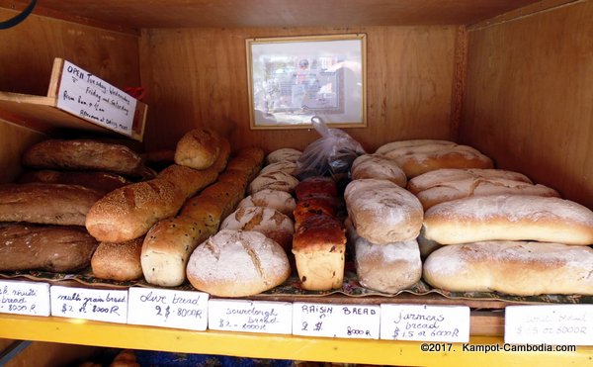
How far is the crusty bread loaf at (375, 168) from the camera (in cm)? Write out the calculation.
Edges: (351, 168), (406, 176)
Actual size ≈ 19.9 cm
Size in pixels = √((406 - 351)² + (176 - 168)²) = 56 px
Focal length ≈ 420 px
Depth = focal length · actual size / size in pixels = 420 · 19.9 / 56 = 149.2 cm
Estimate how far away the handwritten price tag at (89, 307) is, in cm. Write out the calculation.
Edges: (50, 301), (127, 307)
Actual size ≈ 20.1 cm
Size in pixels = √((127 - 50)² + (307 - 301)²) = 77 px
Depth = focal length · actual size / size in pixels = 420 · 20.1 / 77 = 109.6 cm
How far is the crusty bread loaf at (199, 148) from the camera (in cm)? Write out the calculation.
Edges: (175, 149), (219, 148)
Actual size ≈ 16.5 cm
Size in pixels = √((219 - 175)² + (149 - 148)²) = 44 px
Depth = focal length · actual size / size in pixels = 420 · 16.5 / 44 = 157.5 cm
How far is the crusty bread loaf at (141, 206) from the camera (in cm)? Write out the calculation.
Edges: (92, 236), (171, 183)
Actual size ≈ 26.1 cm
Size in pixels = √((171 - 92)² + (236 - 183)²) = 95 px
Depth = focal length · actual size / size in pixels = 420 · 26.1 / 95 = 115.4 cm
